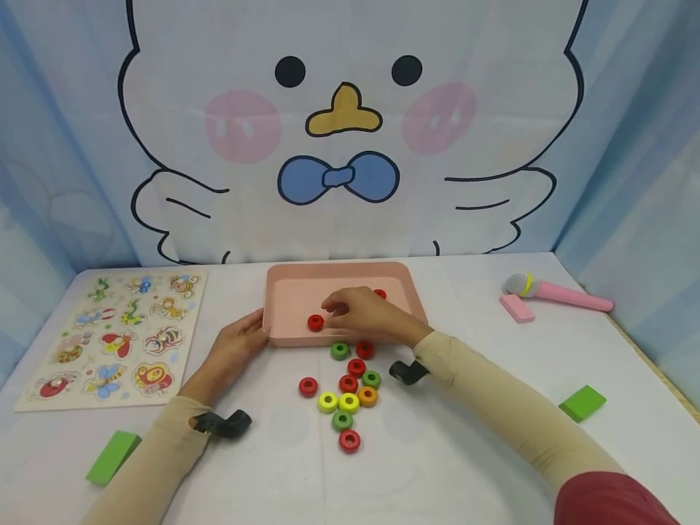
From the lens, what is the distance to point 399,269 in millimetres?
680

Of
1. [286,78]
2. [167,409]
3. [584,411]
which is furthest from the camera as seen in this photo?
[584,411]

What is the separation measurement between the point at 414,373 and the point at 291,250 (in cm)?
37.2

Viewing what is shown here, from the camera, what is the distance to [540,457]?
0.381m

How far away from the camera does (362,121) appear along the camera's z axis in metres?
0.565

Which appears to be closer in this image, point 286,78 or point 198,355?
point 286,78

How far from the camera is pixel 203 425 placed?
16.73 inches

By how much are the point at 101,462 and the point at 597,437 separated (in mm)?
620

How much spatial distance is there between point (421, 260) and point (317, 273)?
24.0 centimetres

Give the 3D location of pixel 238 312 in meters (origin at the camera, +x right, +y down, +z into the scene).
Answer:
(-0.203, 0.101, 0.626)

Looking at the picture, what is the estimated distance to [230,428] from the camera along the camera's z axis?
0.435 meters

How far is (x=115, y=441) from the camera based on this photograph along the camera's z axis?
1.327 ft

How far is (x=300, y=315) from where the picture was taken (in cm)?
61.1

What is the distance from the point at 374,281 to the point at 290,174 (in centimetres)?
26.1

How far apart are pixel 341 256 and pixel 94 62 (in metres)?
0.529

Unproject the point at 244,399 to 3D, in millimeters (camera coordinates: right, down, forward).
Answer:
(-150, 216, 489)

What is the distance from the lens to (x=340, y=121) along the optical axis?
21.89 inches

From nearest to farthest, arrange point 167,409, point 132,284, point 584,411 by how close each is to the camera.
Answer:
point 167,409 < point 584,411 < point 132,284

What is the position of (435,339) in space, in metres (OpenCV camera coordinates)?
(0.109, 0.109, 0.468)

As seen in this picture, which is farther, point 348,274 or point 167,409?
point 348,274

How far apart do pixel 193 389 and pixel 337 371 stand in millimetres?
212

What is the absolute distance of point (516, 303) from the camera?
670mm

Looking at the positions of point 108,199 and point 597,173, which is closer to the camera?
point 108,199
